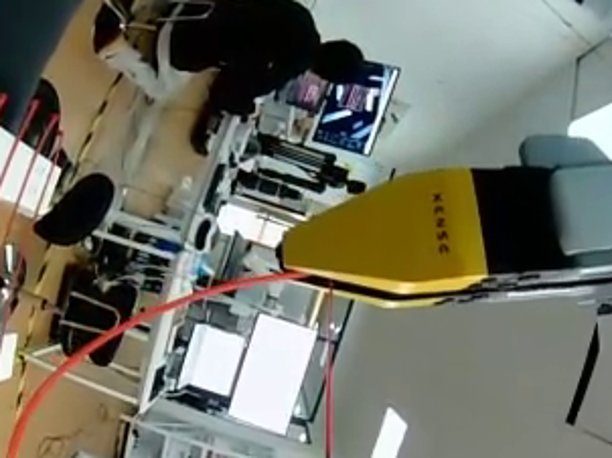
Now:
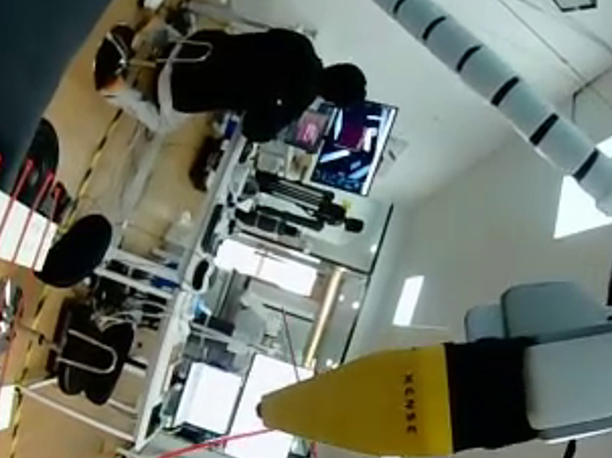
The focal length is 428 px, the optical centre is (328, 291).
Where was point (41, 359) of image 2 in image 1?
[44, 325]
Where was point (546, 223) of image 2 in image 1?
hidden
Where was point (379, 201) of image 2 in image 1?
[381, 165]
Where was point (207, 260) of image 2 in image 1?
[209, 220]
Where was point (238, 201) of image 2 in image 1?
[240, 161]
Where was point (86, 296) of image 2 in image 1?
[88, 261]
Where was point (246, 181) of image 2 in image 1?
[248, 141]
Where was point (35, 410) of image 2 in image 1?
[39, 377]
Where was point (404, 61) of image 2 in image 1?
[408, 27]
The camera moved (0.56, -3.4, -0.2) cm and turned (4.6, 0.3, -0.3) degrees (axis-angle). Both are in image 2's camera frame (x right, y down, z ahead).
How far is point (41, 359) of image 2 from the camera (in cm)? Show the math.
In image 1: (44, 325)
Lens distortion: too large to triangulate
Depth by eye ≈ 196.6 cm
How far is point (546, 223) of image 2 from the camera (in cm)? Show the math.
In image 1: hidden, so can't triangulate
Depth by eye ≈ 261.2 cm
